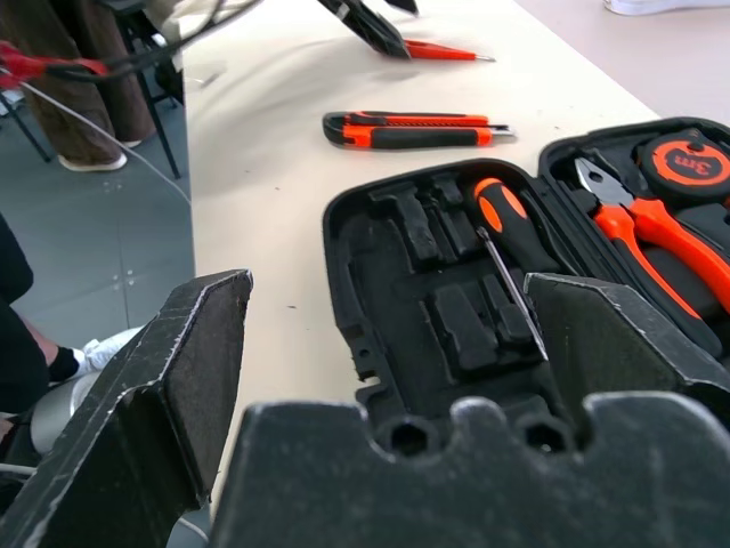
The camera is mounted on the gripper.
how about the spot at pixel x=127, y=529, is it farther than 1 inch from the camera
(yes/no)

yes

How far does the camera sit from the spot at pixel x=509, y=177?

11.8 inches

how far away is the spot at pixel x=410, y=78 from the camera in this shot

17.0 inches

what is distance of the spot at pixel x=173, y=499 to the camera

2.5 inches

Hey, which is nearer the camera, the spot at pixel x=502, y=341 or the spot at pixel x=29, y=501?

the spot at pixel x=29, y=501

